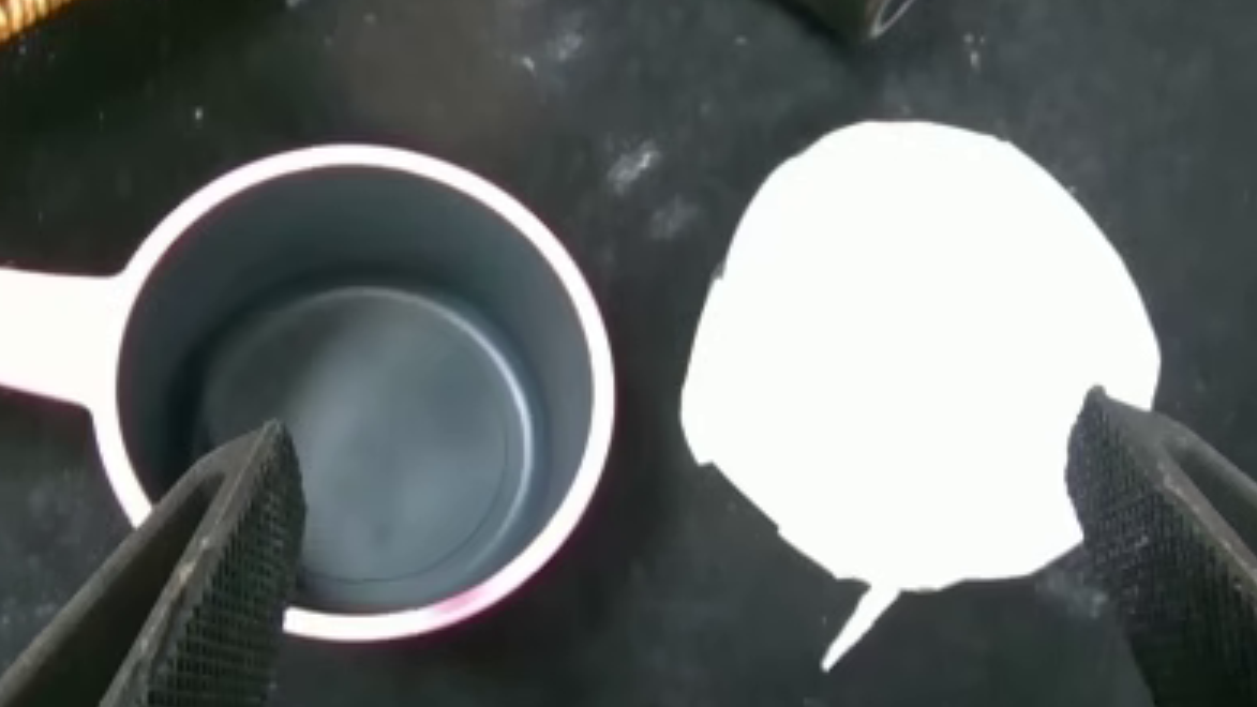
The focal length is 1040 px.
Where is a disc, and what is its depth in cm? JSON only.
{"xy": [917, 339], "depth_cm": 22.5}
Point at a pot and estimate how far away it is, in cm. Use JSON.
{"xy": [364, 387], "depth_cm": 23.0}
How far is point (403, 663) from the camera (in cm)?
21.9
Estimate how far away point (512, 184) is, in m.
0.247
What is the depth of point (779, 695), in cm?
23.5
